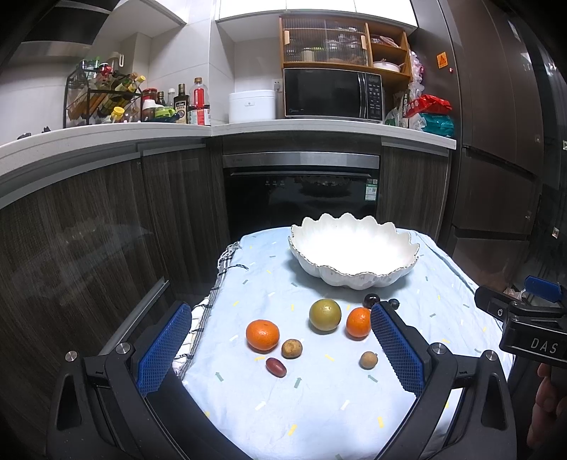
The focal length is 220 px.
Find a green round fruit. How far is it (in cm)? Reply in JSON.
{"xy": [325, 315], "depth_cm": 28.0}
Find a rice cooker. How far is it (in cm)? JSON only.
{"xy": [252, 106], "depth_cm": 84.4}
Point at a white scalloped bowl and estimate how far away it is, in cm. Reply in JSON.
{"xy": [354, 251], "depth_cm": 49.7}
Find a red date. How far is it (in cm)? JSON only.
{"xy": [275, 367], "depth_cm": 22.8}
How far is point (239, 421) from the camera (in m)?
0.168
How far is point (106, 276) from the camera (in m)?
0.306
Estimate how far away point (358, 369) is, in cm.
22.6
